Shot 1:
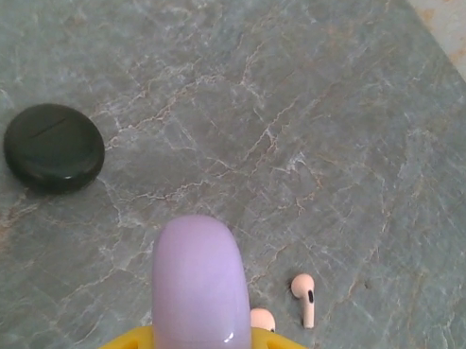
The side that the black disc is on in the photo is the left.
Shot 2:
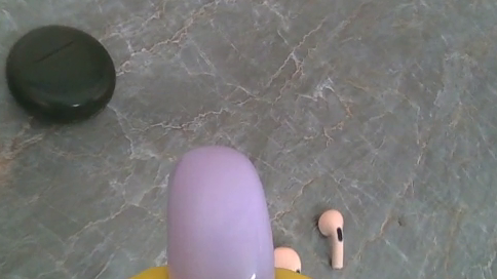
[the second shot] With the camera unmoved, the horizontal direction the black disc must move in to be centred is right.
